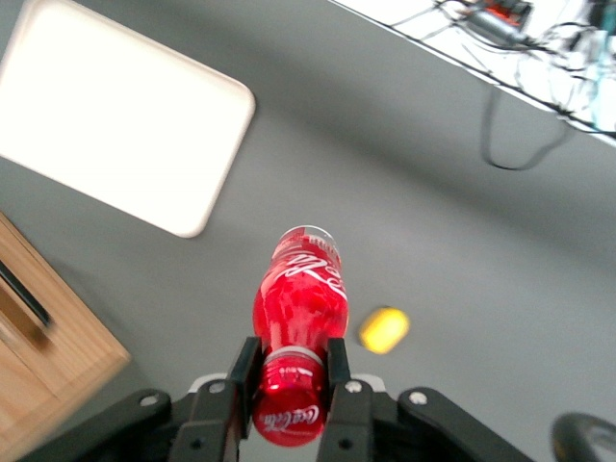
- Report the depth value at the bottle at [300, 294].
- The depth is 155 millimeters.
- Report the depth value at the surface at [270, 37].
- The depth is 591 millimeters.
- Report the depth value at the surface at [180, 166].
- The depth is 607 millimeters.
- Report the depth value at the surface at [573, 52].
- The depth is 600 millimeters.
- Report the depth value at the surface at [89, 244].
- The depth is 619 millimeters.
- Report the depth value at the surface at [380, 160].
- The depth is 615 millimeters.
